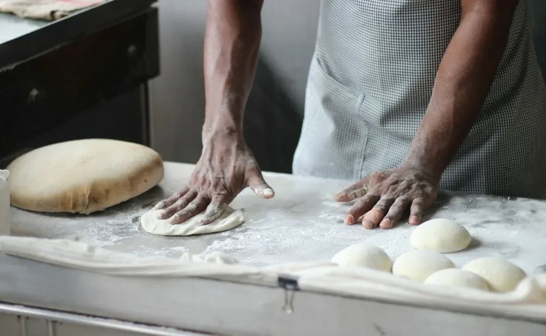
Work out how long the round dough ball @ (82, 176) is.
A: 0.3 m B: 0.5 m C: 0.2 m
A
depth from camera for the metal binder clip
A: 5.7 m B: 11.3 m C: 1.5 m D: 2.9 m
C
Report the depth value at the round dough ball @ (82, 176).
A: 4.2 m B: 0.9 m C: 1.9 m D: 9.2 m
C
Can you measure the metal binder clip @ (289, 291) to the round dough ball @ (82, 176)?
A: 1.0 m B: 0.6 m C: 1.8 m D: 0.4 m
B
